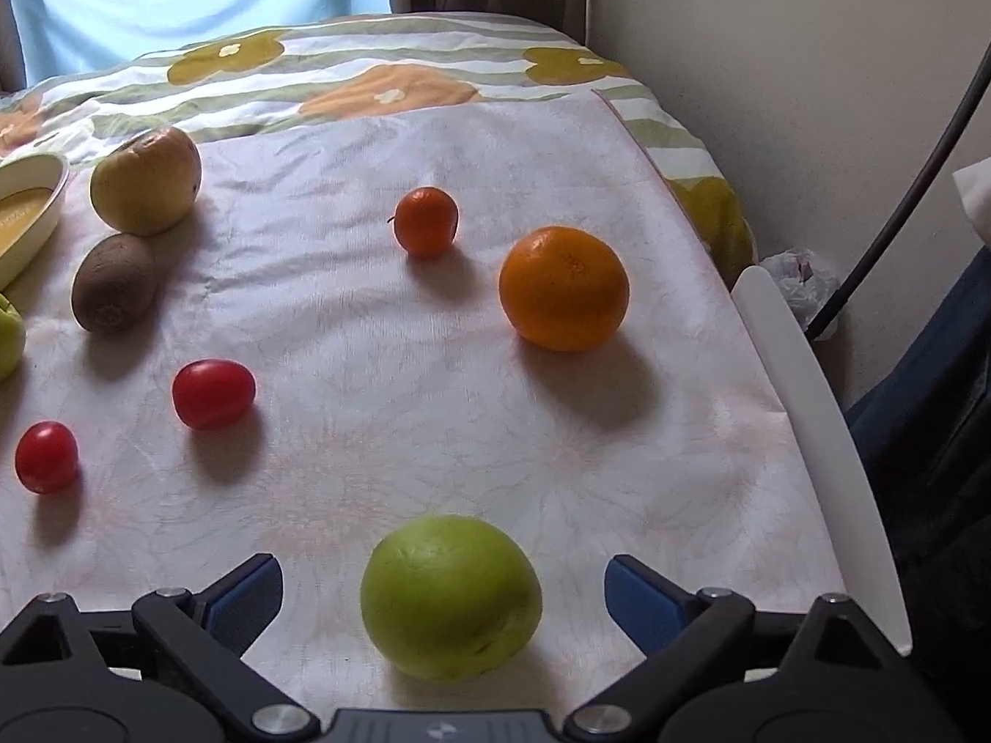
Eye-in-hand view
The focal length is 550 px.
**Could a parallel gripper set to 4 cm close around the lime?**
nope

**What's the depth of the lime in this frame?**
14.4 cm

